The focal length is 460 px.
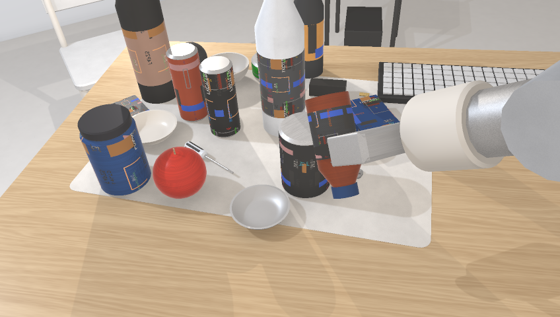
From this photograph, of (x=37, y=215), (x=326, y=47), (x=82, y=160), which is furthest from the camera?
(x=326, y=47)

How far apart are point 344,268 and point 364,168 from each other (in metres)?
0.192

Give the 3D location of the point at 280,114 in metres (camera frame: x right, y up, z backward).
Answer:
(0.002, 0.073, -0.763)

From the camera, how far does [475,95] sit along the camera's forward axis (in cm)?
35.2

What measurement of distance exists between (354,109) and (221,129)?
0.232 meters

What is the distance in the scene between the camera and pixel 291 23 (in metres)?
0.671

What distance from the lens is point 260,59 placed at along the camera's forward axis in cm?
71.3

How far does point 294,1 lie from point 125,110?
0.385m

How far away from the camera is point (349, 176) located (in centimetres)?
50.5

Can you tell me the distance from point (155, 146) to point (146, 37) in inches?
7.54

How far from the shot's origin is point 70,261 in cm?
61.6

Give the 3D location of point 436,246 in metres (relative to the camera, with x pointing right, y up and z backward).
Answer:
(0.207, -0.115, -0.606)

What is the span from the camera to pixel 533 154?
0.999 feet

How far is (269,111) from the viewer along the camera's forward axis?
77.0 centimetres

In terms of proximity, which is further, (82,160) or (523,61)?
(523,61)

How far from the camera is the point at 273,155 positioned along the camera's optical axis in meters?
0.759

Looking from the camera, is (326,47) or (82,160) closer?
(82,160)
